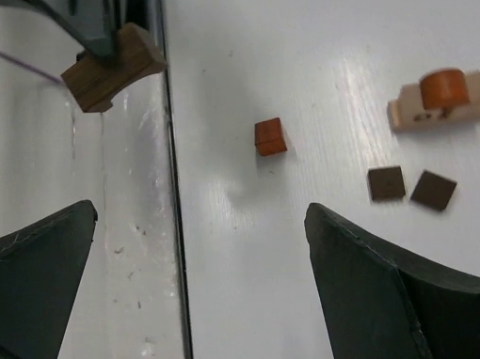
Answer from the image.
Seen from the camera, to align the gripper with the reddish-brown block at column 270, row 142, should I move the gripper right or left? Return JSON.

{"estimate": "right"}

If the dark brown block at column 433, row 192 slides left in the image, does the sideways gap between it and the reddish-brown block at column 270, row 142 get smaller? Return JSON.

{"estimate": "yes"}

